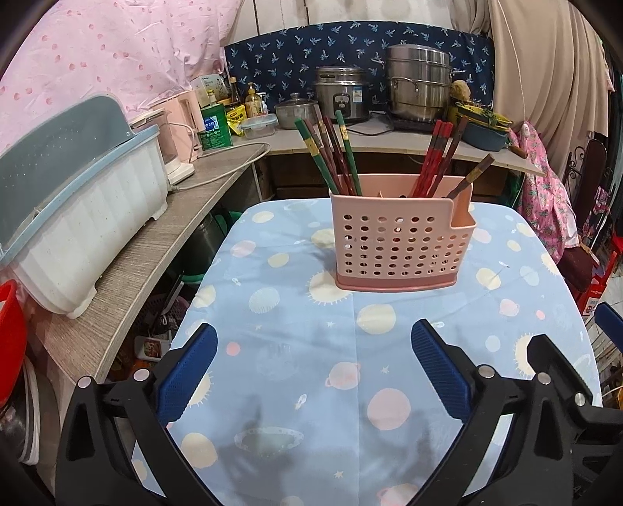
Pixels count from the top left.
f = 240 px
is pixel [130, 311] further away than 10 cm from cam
yes
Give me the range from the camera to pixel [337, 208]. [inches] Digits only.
10.0
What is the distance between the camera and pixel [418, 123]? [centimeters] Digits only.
76.8
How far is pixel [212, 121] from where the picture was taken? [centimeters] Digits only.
69.8
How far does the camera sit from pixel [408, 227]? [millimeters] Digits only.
250
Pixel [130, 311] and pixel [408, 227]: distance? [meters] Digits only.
0.378
